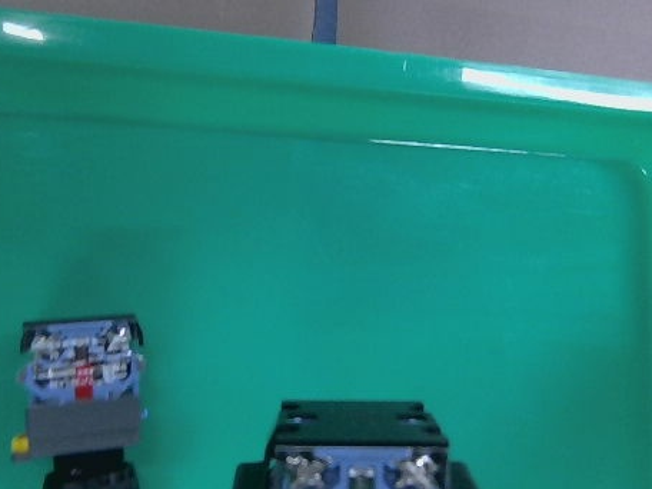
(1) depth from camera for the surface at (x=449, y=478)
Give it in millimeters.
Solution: Somewhere near 146 mm.
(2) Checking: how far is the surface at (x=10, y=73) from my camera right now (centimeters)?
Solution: I'd say 20.3 cm.
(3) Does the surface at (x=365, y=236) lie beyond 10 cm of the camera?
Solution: Yes.
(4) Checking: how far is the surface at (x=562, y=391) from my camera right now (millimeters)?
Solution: Looks like 269 mm.
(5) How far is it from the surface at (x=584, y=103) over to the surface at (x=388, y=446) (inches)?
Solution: About 6.8 in, straight-line.
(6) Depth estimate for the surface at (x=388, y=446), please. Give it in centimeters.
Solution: Looks like 13.1 cm.
